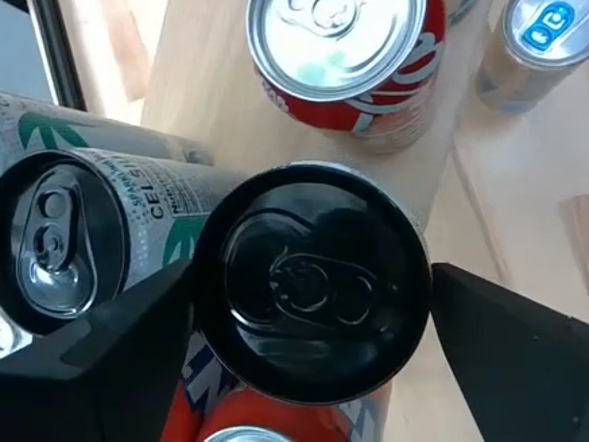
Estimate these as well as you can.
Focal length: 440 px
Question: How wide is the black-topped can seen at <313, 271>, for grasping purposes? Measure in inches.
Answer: 2.2

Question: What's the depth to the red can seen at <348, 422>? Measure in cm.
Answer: 15.2

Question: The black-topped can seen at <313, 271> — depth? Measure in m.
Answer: 0.100

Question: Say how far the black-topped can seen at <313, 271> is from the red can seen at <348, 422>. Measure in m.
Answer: 0.082

